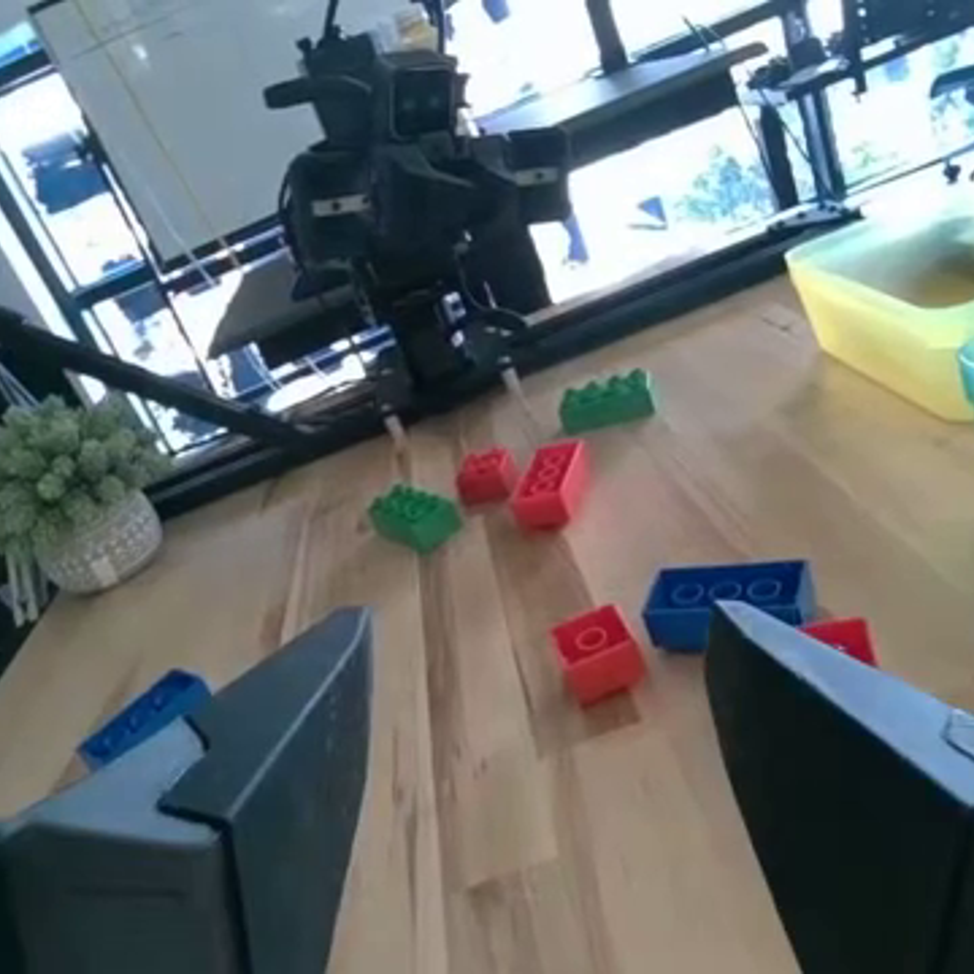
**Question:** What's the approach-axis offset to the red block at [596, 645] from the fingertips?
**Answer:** about 9.1 in

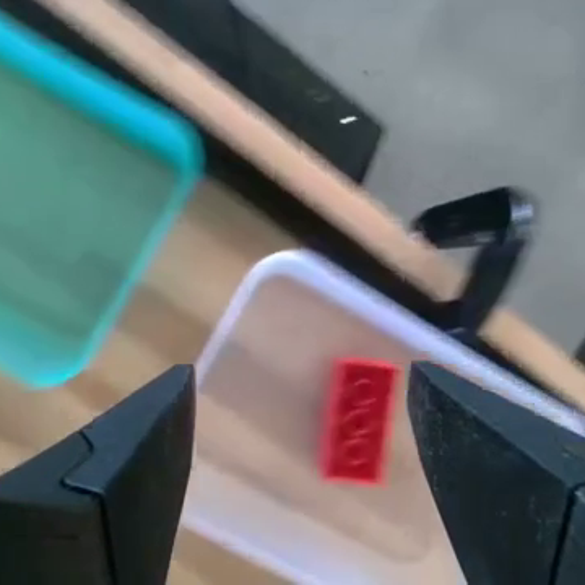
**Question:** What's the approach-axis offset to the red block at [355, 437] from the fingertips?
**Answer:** about 6.0 in

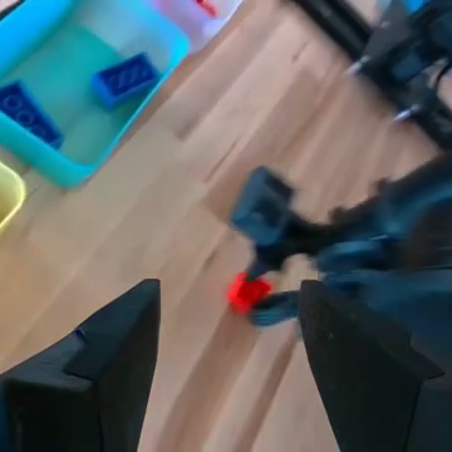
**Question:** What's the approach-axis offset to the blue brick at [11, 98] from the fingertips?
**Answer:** about 10.2 in

